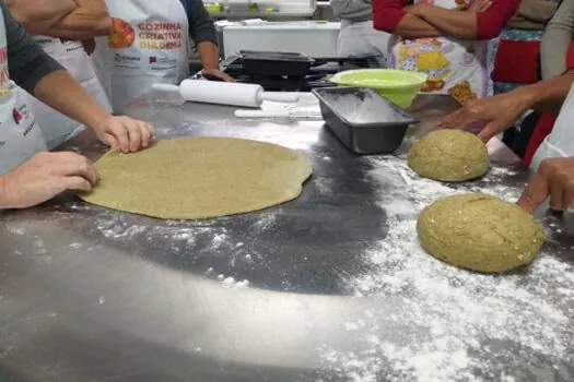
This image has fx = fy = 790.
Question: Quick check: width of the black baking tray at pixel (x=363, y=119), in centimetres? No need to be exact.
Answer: 14 cm

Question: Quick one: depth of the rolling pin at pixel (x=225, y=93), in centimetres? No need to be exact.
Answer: 197 cm

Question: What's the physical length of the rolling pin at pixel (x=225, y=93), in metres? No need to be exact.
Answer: 0.37 m

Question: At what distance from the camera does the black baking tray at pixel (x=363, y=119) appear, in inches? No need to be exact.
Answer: 71 in

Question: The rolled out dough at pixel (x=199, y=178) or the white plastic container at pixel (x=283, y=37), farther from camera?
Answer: the white plastic container

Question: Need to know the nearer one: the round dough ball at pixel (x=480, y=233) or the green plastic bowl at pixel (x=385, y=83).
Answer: the round dough ball

